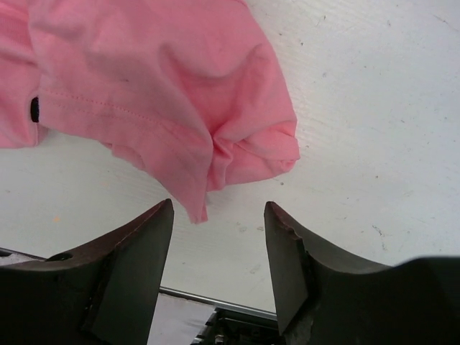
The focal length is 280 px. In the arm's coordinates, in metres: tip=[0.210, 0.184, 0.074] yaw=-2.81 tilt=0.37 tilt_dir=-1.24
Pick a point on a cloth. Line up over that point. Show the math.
Cloth: at (218, 126)
Spot straight below the gripper: (220, 172)
Gap right in the image ≈ -0.002 m
Gap up in the image ≈ 0.028 m
Image right, in the arm's axes = (cos(yaw), sin(yaw)) = (cos(-2.81), sin(-2.81)) = (-0.946, -0.326)
Image up, in the arm's axes = (-sin(yaw), cos(yaw)) = (0.326, -0.946)
Move = gap right × image right + gap up × image up = -0.002 × (-0.946, -0.326) + 0.028 × (0.326, -0.946) = (0.011, -0.026) m
Target = tip + move = (0.210, 0.184) + (0.011, -0.026) = (0.221, 0.158) m
Distance to move = √(0.011² + (-0.026)²) = 0.028 m
Lined up already (within 0.02 m)? 0.028 ≥ 0.02, so no
